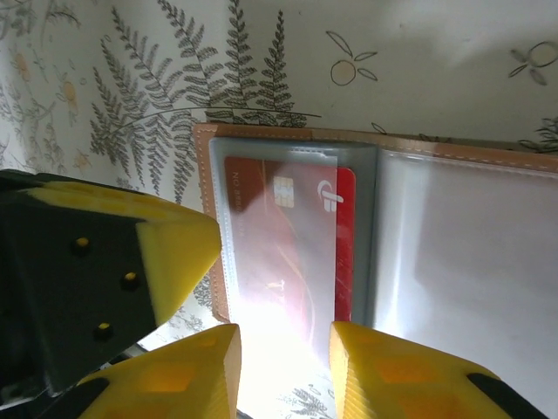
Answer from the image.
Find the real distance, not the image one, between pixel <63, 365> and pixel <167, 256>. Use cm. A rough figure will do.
Pixel <63, 365> and pixel <167, 256> are 4 cm apart.
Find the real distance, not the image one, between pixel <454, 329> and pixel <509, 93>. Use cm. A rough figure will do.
Pixel <454, 329> and pixel <509, 93> are 7 cm apart.
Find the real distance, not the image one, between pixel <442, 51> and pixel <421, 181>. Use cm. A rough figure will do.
Pixel <442, 51> and pixel <421, 181> are 4 cm apart.
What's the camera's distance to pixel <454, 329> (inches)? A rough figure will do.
The camera sees pixel <454, 329> at a depth of 4 in.
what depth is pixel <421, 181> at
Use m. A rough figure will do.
Seen from the camera, pixel <421, 181> lies at a depth of 0.11 m.
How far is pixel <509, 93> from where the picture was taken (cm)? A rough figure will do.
In camera coordinates, pixel <509, 93> has a depth of 9 cm.
